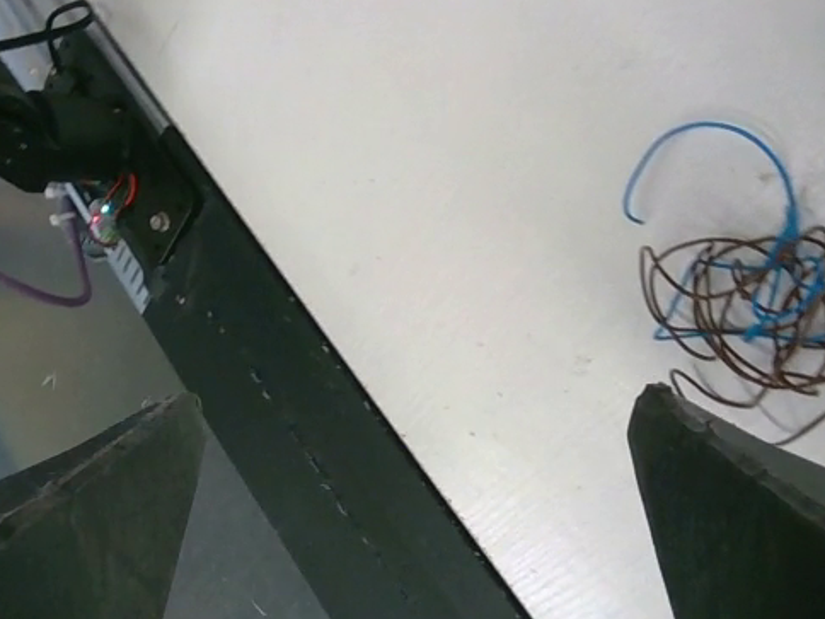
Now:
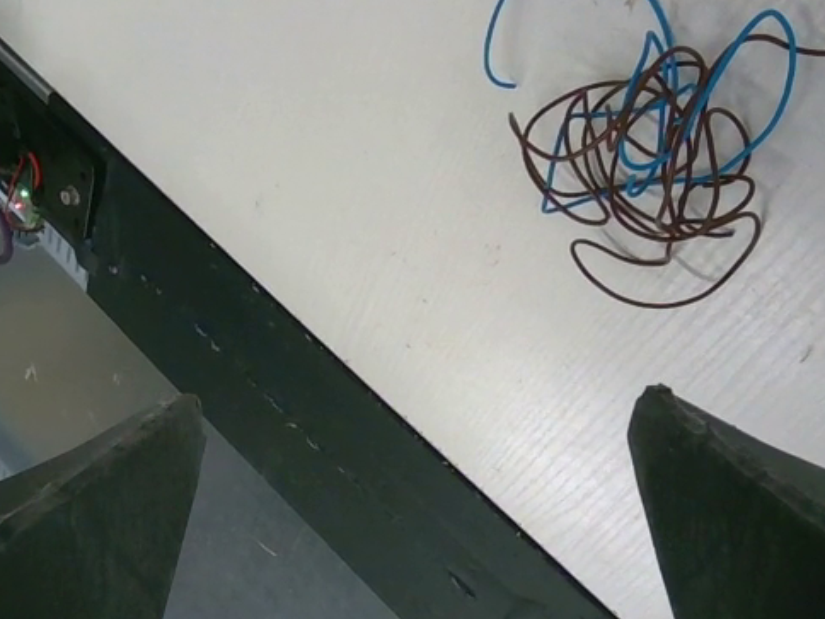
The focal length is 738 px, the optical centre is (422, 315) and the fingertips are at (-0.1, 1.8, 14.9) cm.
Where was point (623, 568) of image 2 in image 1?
out of view
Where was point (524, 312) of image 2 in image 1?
[601, 425]
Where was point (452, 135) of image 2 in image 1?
[569, 252]
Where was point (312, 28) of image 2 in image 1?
[457, 130]
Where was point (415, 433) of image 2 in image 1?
[454, 519]
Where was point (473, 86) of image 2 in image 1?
[602, 214]
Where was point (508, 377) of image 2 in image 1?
[567, 483]
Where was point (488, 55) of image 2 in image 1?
[629, 192]
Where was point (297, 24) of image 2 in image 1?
[442, 124]
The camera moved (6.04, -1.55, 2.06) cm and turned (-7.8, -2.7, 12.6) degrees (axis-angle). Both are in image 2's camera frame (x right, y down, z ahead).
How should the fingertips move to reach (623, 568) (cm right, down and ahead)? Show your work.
Same point in image 1: out of view, so can't triangulate
Depth ≈ 35.2 cm
Right of the camera = (x - centre x) × depth / focal length = (623 - 422) × 35.2 / 738 = 9.6 cm
Down from the camera = (y - centre y) × depth / focal length = (568 - 315) × 35.2 / 738 = 12.1 cm
From the fingertips = (right, down, depth) - fingertips = (9.6, 12.1, 35.2) - (-0.1, 1.8, 14.9) = (9.7, 10.3, 20.3) cm
Between the fingers? no
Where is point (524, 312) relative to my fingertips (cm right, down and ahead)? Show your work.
Same point in image 1: (601, 425)
Lens distortion: small
Without the rotation = (601, 425) rotated by (7.8, 2.7, -12.6) degrees = (645, 280)
Disparity in x = 645 - 524 = 121 px
Pixels from centre = 645 - 422 = 223 px
Depth = (focal length × move right - pixels from centre × move ahead) / disparity = (738 × 6.04 - 223 × 2.06) / 121 = (4457.52 - 459.38) / 121 = 3998.14 / 121 = 33.0 cm
Right of the camera = (x - centre x) × depth / focal length = (524 - 422) × 33.0 / 738 = 4.6 cm
Down from the camera = (y - centre y) × depth / focal length = (312 - 315) × 33.0 / 738 = -0.1 cm
From the fingertips = (right, down, depth) - fingertips = (4.6, -0.1, 33.0) - (-0.1, 1.8, 14.9) = (4.7, -1.9, 18.1) cm
Between the fingers? no
